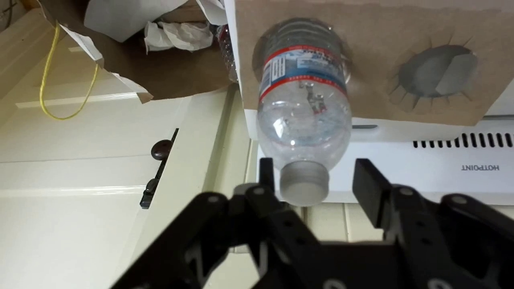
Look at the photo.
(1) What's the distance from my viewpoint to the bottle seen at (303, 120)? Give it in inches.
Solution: Somewhere near 6.7 inches.
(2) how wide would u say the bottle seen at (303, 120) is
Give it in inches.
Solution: About 2.3 inches, judging by the image.
